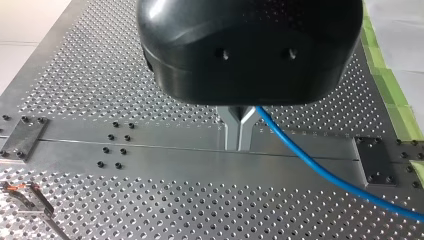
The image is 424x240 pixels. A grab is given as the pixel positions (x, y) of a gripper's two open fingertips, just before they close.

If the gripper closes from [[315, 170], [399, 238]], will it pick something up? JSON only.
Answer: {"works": true}

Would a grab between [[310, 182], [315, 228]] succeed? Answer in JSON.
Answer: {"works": false, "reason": "slips"}

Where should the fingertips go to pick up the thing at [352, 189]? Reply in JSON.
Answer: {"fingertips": [[361, 189], [370, 235]]}

